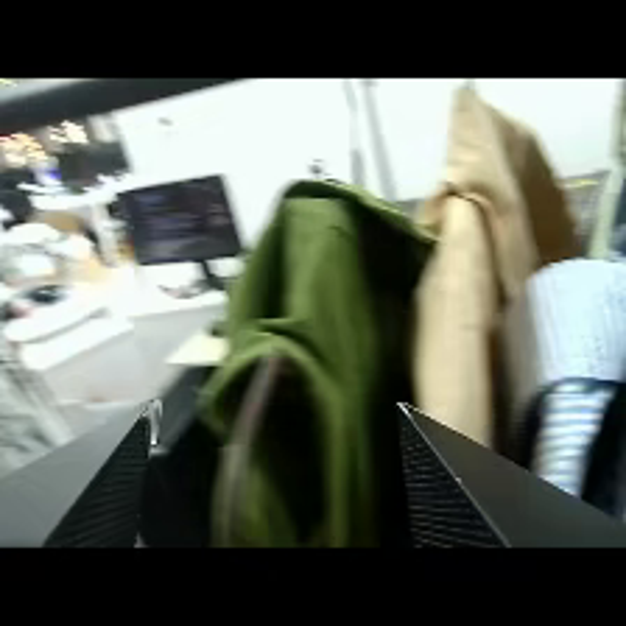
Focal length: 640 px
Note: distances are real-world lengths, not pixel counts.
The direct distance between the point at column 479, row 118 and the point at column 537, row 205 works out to ten centimetres.
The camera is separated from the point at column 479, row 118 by thirty-two centimetres.
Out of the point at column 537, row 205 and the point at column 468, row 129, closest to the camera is the point at column 468, row 129.
